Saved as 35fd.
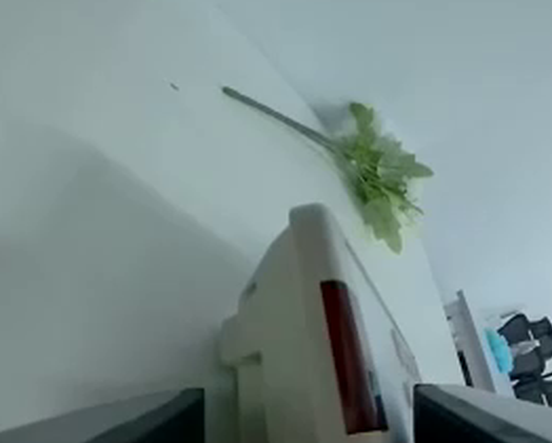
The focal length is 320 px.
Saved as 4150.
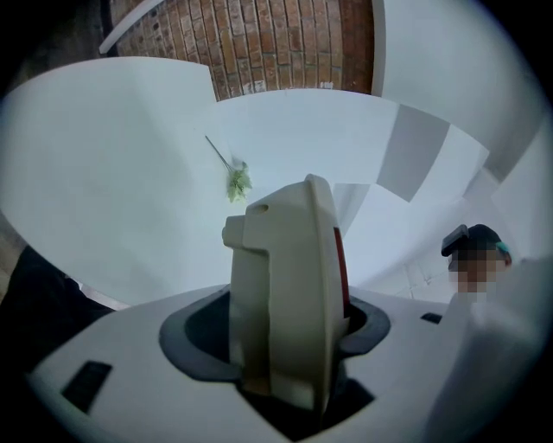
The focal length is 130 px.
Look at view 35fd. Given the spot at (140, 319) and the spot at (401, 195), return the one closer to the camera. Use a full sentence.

Of the spot at (140, 319) and the spot at (401, 195), the lower depth value goes to the spot at (140, 319).

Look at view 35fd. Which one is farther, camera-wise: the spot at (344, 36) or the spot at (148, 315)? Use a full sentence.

Of the two, the spot at (344, 36) and the spot at (148, 315), the farther is the spot at (344, 36).

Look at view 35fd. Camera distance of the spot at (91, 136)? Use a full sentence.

Relative to the camera, the spot at (91, 136) sits at a depth of 12.8 cm.

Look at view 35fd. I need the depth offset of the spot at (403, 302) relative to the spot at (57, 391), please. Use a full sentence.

Subtracting the depth of the spot at (57, 391) from that of the spot at (403, 302) gives 27.4 cm.

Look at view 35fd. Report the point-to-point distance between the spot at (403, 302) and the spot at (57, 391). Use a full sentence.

The straight-line distance between the spot at (403, 302) and the spot at (57, 391) is 35.1 cm.

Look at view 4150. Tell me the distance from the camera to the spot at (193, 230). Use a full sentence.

Judging by eye, the spot at (193, 230) is 32.4 cm from the camera.

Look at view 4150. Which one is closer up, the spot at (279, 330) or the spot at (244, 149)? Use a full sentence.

Out of the spot at (279, 330) and the spot at (244, 149), closest to the camera is the spot at (279, 330).

